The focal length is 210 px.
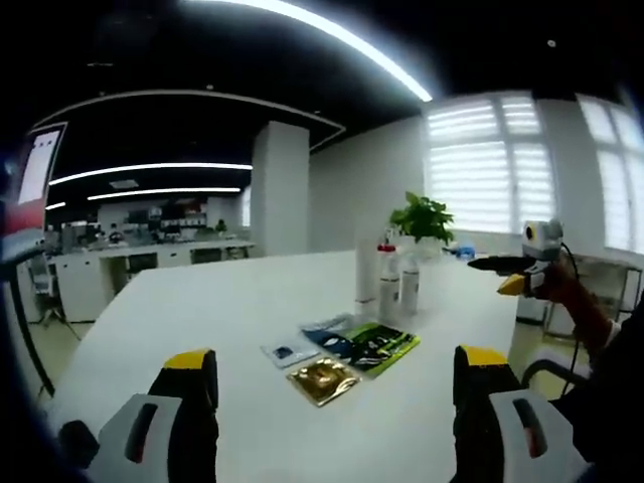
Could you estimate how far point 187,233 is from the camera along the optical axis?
4.084 meters

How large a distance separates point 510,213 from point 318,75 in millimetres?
2630

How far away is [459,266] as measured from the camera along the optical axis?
87.2cm

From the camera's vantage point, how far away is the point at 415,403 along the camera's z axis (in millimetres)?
163

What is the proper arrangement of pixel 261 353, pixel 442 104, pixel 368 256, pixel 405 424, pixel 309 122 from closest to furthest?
pixel 405 424 → pixel 261 353 → pixel 368 256 → pixel 442 104 → pixel 309 122

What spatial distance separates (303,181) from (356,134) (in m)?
1.248

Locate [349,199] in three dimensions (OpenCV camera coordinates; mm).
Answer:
(287, -892, 3381)

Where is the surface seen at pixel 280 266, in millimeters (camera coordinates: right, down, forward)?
(-227, 50, 917)

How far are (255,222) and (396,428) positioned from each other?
3.159m

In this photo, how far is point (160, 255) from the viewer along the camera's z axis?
171.6 cm

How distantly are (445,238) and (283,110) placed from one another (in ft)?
8.785

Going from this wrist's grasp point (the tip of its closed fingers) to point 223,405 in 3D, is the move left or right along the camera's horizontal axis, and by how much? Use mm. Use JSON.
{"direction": "left", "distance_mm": 105}

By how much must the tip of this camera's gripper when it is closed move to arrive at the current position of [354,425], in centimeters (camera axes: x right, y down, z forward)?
(2.3, 10.0, 1.9)

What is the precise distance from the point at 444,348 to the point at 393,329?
0.092m

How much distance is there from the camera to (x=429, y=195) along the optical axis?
2381 mm

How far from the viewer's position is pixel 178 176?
404.9cm

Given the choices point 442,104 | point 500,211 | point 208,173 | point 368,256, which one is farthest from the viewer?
point 208,173

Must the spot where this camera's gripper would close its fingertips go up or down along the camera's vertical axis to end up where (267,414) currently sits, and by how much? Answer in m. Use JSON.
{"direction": "down", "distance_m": 0.099}

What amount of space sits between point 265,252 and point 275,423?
2776 mm

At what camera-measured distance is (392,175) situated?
107.31 inches

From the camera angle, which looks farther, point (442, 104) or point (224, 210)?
point (224, 210)

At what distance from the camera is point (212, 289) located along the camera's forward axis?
53.3cm

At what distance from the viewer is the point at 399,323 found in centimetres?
35.2

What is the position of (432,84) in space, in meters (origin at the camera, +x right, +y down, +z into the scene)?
(1.230, -2.096, 1.766)

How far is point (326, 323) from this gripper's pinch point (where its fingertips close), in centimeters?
24.0

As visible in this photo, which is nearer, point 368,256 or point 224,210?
point 368,256

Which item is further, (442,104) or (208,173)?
(208,173)
